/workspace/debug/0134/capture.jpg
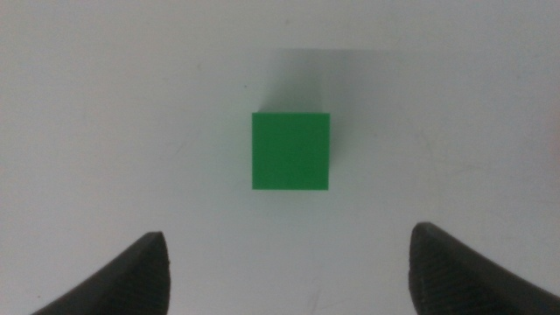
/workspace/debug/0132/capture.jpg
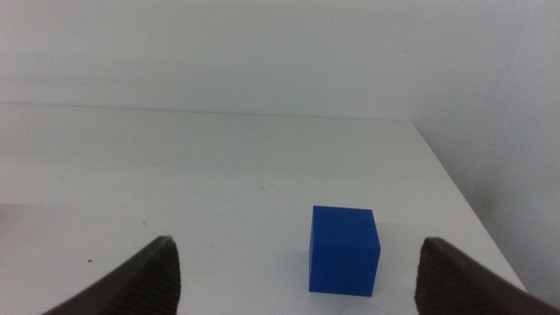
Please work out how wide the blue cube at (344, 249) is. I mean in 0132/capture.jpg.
0.050 meters
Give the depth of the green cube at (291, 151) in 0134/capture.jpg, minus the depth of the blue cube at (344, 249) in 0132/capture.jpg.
-0.042 meters
